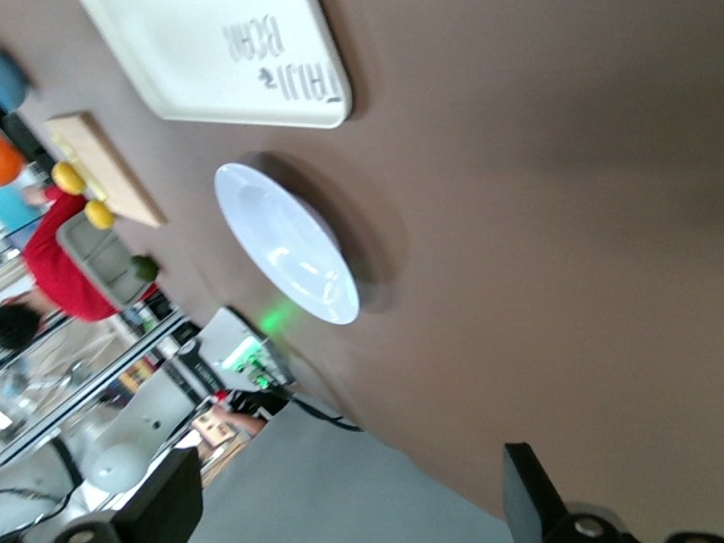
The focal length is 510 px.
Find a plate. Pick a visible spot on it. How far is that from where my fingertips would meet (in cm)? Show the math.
Where the fingertips would meet: pixel (353, 451), depth ~ 16.4 cm
Plate: pixel (279, 235), depth ~ 60.9 cm
Forward = object depth - fingertip depth = 60.9 - 16.4 = 44.5 cm
Right of the fingertips ~ -11.7 cm
Down from the fingertips ~ -9.5 cm
Straight-line distance = sqrt(forward**2 + right**2 + down**2) = sqrt(44.5**2 + (-11.7)**2 + (-9.5)**2) = 47.0 cm
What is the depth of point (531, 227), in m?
0.339
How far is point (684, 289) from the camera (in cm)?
28.7
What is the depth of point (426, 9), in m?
0.285
